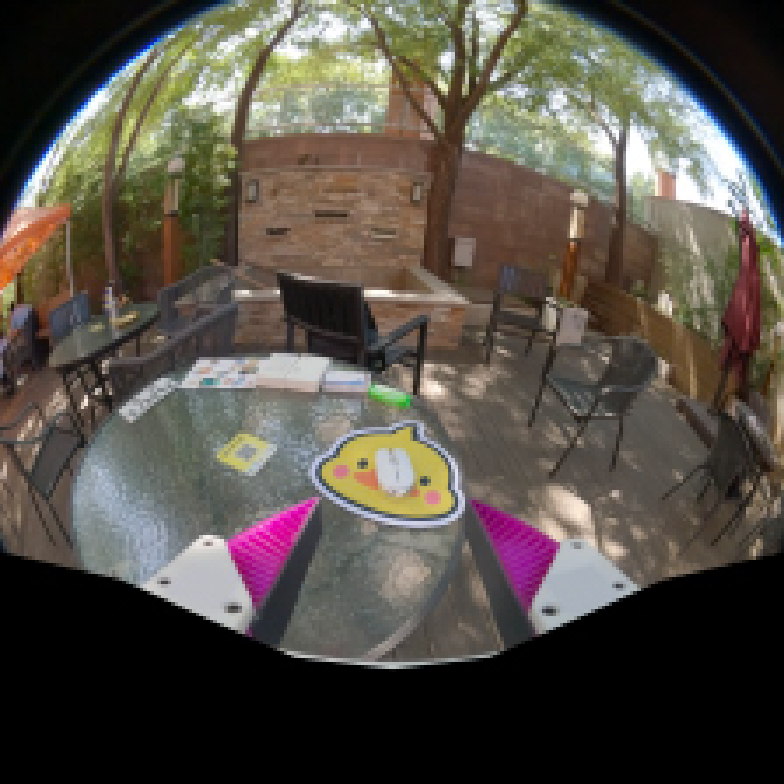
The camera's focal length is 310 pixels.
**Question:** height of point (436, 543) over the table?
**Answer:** 0.0 cm.

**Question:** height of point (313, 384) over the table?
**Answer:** 2.1 cm.

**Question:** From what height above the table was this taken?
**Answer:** 36.9 cm.

